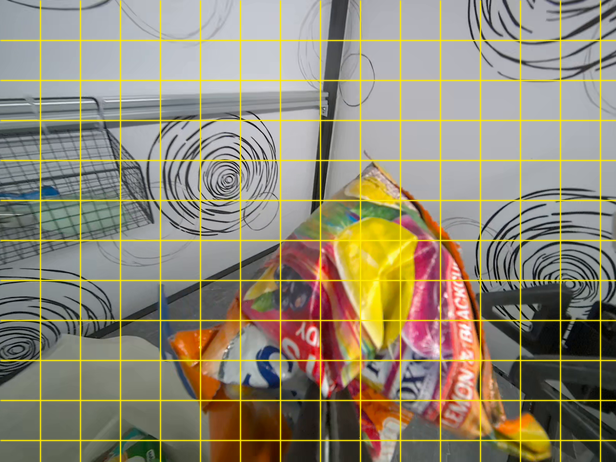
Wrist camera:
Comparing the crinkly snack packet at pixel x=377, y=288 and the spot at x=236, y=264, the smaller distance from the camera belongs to the crinkly snack packet at pixel x=377, y=288.
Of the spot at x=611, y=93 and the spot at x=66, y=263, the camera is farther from the spot at x=66, y=263.
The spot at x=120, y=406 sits 15 inches from the camera.
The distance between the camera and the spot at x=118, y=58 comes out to 17 inches.
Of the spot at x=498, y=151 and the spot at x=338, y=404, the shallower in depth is the spot at x=338, y=404.
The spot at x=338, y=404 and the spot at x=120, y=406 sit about 18 inches from each other.
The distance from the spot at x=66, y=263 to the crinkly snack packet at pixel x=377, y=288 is 26 inches.
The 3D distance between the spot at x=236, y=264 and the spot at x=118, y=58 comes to 20 inches.
